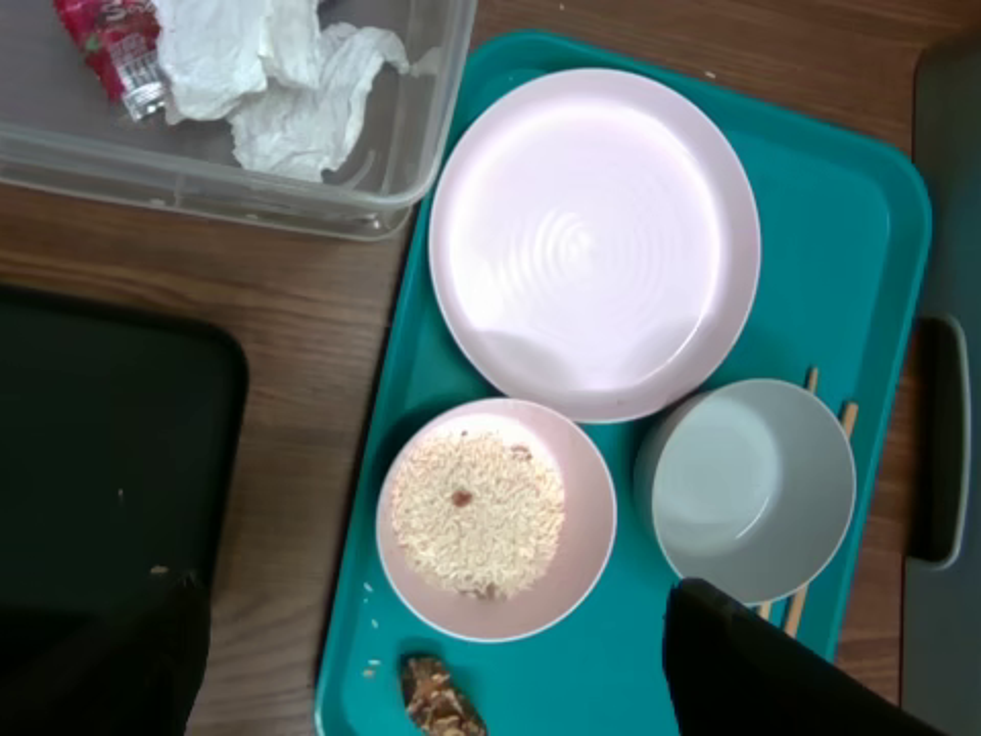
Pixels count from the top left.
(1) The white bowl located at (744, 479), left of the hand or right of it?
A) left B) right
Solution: B
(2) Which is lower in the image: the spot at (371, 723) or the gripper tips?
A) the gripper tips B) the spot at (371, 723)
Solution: B
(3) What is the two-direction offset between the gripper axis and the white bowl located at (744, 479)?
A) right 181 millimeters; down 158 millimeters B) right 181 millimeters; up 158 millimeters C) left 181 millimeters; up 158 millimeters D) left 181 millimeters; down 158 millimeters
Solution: A
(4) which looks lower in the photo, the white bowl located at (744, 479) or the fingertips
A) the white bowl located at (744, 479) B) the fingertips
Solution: B
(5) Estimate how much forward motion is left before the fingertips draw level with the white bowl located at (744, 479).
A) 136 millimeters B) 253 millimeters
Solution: B
